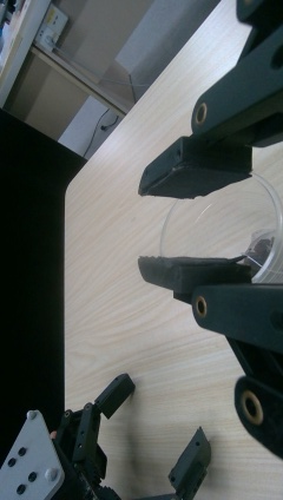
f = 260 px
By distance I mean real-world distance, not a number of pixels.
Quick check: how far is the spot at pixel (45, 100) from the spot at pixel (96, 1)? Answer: About 52 cm
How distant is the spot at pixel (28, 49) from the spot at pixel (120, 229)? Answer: About 135 cm
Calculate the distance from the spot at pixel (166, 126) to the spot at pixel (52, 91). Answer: About 139 cm
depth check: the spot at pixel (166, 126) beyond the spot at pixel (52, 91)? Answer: No
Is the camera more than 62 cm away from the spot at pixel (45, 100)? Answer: Yes
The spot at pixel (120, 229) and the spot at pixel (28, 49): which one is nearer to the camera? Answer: The spot at pixel (120, 229)
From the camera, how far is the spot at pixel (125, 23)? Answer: About 123 cm
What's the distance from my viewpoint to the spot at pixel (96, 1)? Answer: About 114 cm
